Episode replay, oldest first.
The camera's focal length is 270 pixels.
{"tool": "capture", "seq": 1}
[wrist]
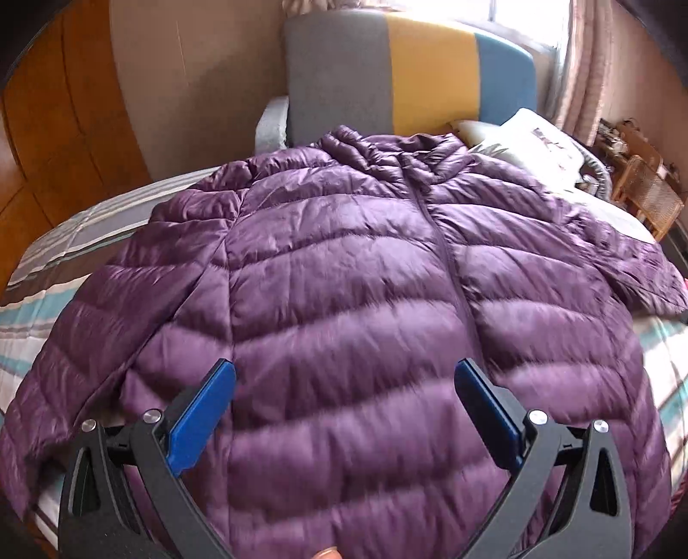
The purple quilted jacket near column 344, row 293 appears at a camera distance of 14.8 cm.
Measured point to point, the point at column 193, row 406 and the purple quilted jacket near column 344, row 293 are 9.9 cm apart.
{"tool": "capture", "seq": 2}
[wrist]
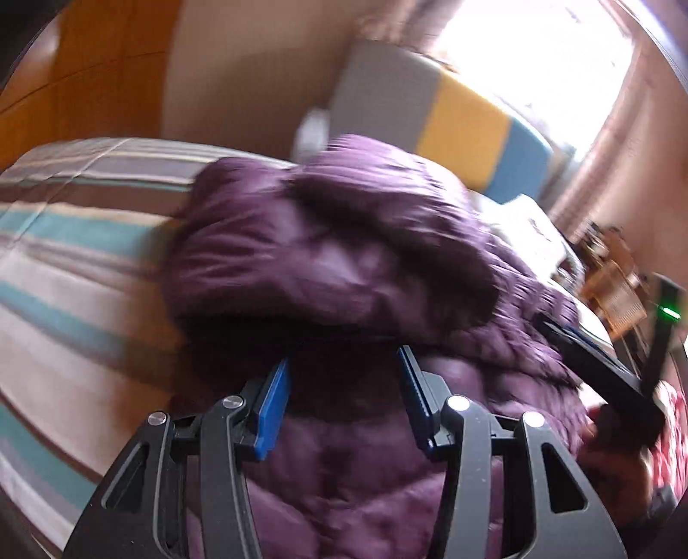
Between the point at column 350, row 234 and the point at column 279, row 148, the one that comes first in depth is the point at column 350, row 234.
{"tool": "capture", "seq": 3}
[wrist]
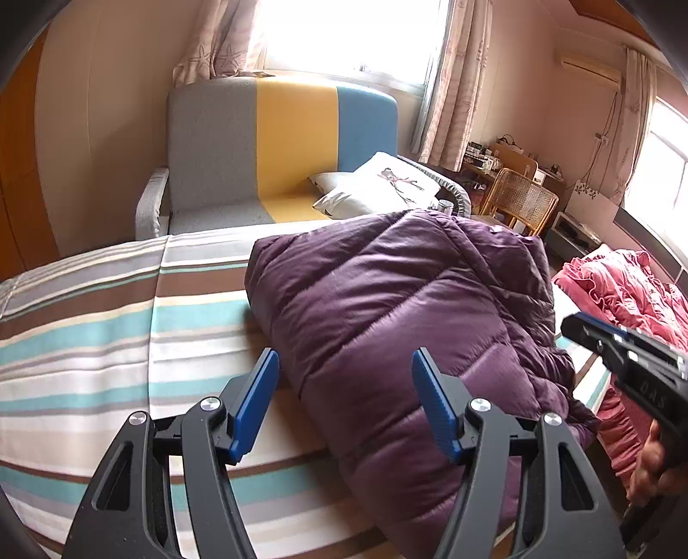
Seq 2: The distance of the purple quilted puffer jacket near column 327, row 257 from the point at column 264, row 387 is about 6.2 cm.
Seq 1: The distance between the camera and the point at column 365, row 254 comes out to 16.6 cm.
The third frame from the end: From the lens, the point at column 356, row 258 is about 16.4 cm away.
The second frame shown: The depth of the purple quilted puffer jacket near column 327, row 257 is 11.9 cm.
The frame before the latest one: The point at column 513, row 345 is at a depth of 20.7 cm.
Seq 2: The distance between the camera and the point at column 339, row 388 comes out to 13.8 cm.
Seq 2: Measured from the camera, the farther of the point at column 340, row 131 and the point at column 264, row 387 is the point at column 340, row 131.
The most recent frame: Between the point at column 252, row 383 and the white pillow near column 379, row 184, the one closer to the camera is the point at column 252, row 383.
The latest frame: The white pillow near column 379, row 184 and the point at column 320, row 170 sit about 37.7 cm from each other.
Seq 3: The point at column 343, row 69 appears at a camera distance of 112.4 cm.
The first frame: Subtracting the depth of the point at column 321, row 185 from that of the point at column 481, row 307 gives -6.4 cm.
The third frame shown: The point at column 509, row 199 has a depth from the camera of 134.5 cm.
